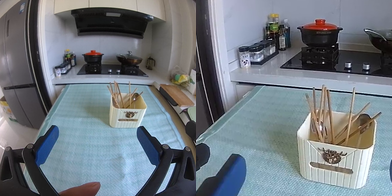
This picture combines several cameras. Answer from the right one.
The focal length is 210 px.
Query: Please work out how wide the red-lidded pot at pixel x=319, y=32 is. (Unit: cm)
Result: 20.8 centimeters
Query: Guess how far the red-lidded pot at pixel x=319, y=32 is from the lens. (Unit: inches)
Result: 40.4 inches
